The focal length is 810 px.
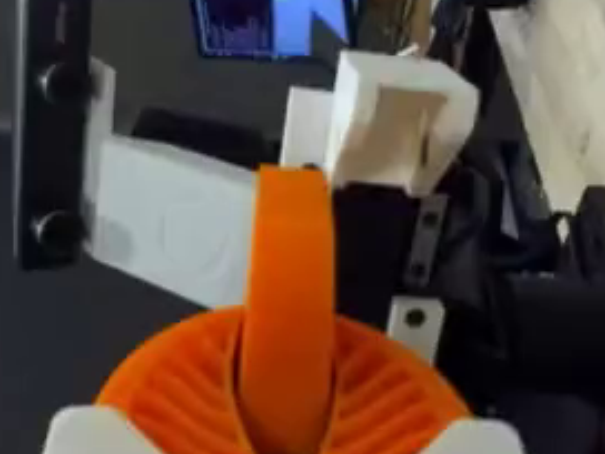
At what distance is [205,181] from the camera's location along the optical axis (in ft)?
1.04

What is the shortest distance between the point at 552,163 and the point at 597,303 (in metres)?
0.21

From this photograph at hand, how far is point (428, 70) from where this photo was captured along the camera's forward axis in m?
0.24

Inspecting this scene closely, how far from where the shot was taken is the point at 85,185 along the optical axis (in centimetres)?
34.7

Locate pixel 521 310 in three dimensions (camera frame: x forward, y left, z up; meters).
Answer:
(0.412, -0.109, -0.042)

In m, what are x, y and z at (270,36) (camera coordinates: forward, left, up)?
(2.058, 0.083, 0.471)

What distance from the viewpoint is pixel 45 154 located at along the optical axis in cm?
33.9

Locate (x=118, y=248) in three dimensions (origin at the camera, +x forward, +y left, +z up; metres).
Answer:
(0.345, 0.079, -0.009)

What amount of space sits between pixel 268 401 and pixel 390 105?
0.12 metres

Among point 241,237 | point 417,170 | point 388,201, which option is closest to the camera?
point 417,170

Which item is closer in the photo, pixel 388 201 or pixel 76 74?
pixel 388 201

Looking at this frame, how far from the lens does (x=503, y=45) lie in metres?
0.78

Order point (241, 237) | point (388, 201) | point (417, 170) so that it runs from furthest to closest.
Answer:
point (241, 237) > point (388, 201) > point (417, 170)

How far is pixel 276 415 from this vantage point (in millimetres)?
135

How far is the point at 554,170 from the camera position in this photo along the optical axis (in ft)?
1.96

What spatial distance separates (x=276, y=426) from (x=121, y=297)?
8.494 ft

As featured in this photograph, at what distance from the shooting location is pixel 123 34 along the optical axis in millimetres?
3327

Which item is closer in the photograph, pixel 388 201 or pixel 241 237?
pixel 388 201

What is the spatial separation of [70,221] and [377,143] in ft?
0.54

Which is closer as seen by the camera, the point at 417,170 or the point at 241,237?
the point at 417,170

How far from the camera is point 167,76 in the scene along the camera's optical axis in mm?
3307

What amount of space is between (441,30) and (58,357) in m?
1.48

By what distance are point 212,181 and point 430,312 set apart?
96 millimetres
